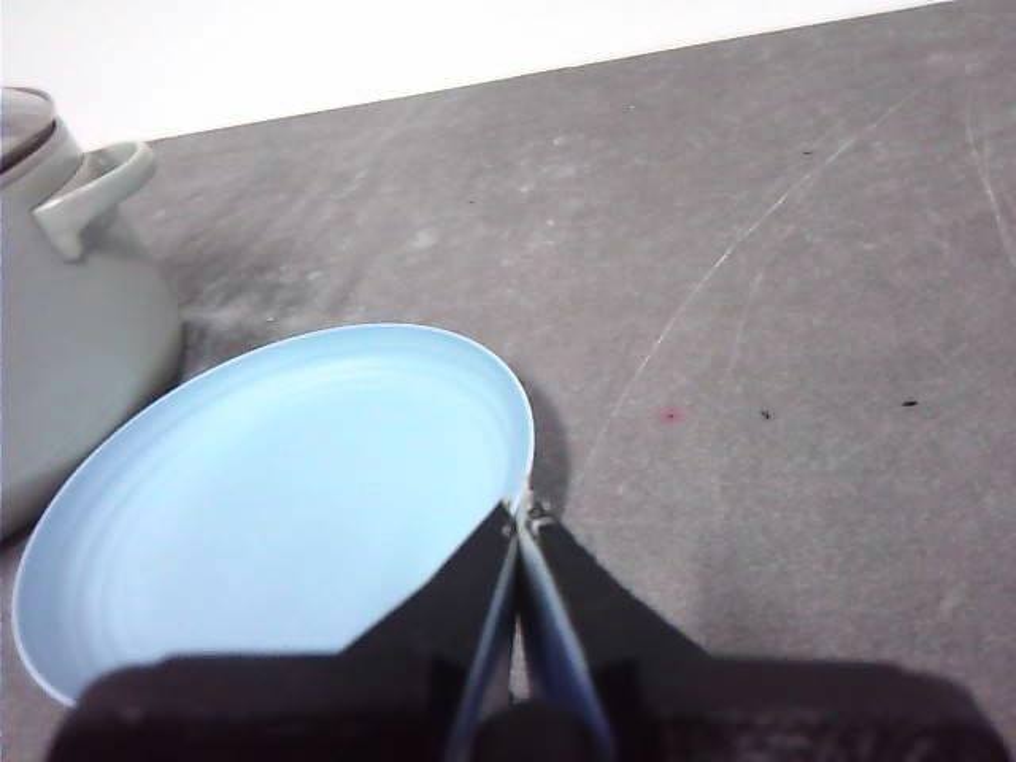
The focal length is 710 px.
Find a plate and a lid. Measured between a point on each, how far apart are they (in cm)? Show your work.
Plate: pixel (291, 492), depth: about 29.8 cm
Lid: pixel (26, 110), depth: about 34.7 cm
Gap across the image: about 23.0 cm
Depth gap = 34.7 - 29.8 = 4.9 cm
Total distance = sqrt(gap across the image^2 + depth gap^2) = sqrt(23.0^2 + 4.9^2) = 23.5 cm
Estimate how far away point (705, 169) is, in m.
0.469
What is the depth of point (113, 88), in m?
0.796
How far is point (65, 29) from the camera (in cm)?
76.1
